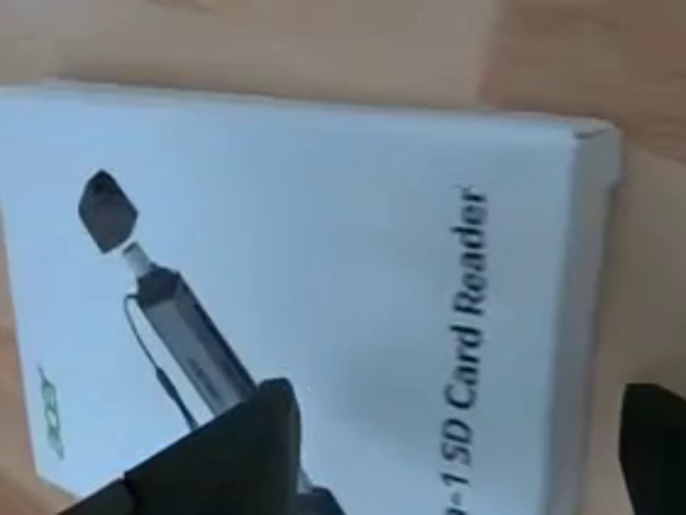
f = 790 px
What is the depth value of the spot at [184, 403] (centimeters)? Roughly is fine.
approximately 13 cm
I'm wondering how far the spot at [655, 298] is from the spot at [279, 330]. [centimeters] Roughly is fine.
approximately 5 cm
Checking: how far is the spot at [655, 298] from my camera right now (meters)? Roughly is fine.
approximately 0.09 m
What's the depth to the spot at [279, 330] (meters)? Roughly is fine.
approximately 0.11 m
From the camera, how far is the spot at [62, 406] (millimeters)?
approximately 153 mm
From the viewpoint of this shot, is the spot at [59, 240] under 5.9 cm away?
no
